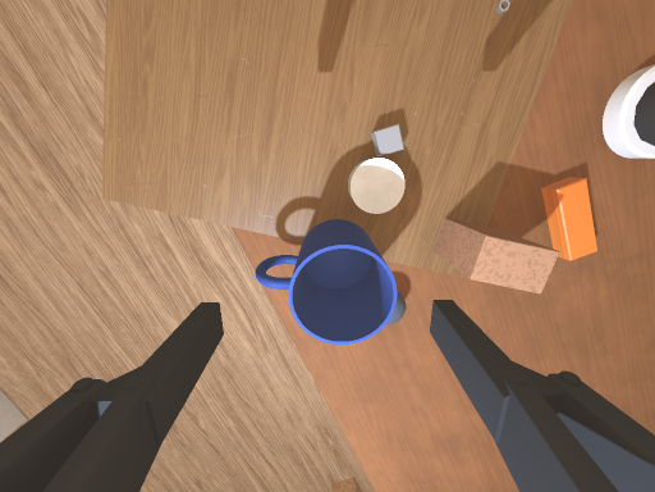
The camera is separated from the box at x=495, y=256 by 244 millimetres.
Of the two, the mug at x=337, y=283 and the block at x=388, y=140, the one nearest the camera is the block.
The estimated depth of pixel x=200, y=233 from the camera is 1141 millimetres.
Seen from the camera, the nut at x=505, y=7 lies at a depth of 269 millimetres.
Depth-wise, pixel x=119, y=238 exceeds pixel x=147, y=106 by 853 millimetres.
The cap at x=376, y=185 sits 283 millimetres from the camera.
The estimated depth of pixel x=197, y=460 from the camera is 1453 millimetres.
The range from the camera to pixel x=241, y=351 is 1287 millimetres.
